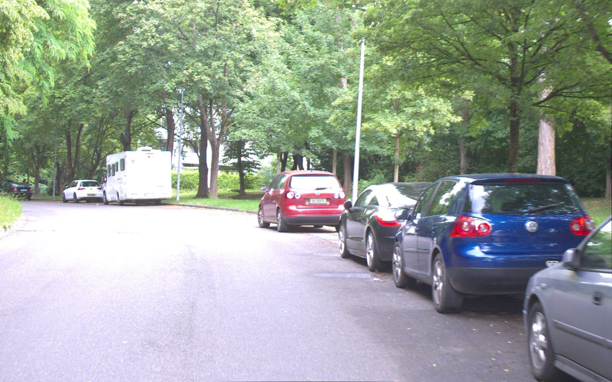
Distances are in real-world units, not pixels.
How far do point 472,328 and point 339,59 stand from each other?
28.6 meters

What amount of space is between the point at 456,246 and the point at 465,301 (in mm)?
574

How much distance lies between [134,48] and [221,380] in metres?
44.7

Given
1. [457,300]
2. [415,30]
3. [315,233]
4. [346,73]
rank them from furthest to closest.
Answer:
[346,73] → [315,233] → [415,30] → [457,300]

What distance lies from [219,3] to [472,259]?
131 feet

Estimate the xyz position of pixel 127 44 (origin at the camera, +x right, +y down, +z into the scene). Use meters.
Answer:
(-8.82, -7.14, 54.76)

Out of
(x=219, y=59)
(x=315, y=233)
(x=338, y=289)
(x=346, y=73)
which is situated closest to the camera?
(x=338, y=289)

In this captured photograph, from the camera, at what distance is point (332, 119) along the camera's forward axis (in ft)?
128

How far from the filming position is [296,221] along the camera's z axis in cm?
2696

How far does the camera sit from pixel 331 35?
39.4 meters

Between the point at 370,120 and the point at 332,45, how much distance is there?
714cm

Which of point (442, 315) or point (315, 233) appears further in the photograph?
point (315, 233)

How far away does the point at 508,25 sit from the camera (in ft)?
67.2

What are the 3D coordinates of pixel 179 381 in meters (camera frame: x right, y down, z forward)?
(-0.92, 1.42, 8.04)

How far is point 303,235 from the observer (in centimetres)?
2637

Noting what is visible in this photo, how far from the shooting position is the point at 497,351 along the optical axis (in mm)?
9398

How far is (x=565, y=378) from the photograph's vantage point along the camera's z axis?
7609mm

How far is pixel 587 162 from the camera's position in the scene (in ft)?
129

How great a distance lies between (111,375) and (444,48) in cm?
1485

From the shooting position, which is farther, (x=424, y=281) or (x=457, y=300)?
(x=424, y=281)

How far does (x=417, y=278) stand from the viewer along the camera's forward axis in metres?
13.6

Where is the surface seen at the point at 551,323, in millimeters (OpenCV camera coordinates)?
(1805, 990, 7946)

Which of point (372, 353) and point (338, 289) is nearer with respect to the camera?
point (372, 353)
